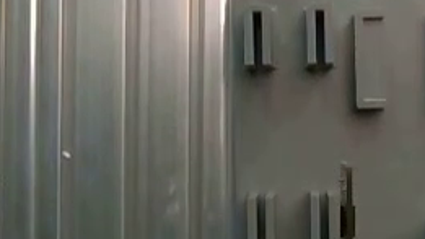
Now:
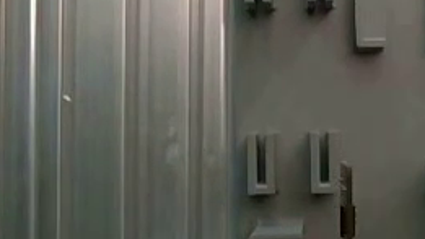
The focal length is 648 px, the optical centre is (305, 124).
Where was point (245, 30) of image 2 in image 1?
[244, 89]
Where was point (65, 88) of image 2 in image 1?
[65, 145]
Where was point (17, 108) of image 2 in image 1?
[16, 165]
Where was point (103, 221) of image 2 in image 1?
out of view
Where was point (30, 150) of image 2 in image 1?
[29, 208]
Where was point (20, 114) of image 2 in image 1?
[20, 172]
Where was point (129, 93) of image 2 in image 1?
[129, 151]
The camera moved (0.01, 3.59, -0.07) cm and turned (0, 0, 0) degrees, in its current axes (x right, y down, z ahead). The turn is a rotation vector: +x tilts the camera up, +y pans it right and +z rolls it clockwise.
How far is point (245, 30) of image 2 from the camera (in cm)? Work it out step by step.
Match in image 1: (244, 89)
Lens distortion: small
Without the rotation = (244, 89) rotated by (0, 0, 0) degrees = (244, 89)
Shift in y = 89 - 30 = 59 px
Pixels from centre = 89 - 124 = -35 px
Depth = (focal length * move down - pixels from centre * move ahead) / shift = (648 * 3.59 - (-35) * (-0.07)) / 59 = (2326.32 - 2.45) / 59 = 2323.87 / 59 = 39.4 cm
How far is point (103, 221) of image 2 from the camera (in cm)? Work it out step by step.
Match in image 1: out of view, so can't triangulate
Depth ~ 39.5 cm
